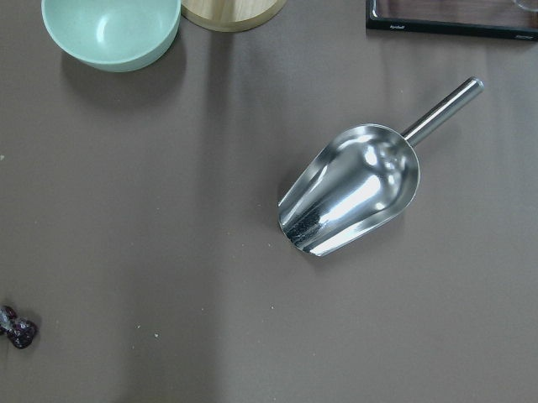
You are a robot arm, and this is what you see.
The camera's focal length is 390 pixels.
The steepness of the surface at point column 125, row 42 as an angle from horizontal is 2 deg.
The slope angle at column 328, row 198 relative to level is 9 deg.
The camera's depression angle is 81 deg.
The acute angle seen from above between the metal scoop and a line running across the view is 44 deg.
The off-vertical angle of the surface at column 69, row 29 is 30 deg.
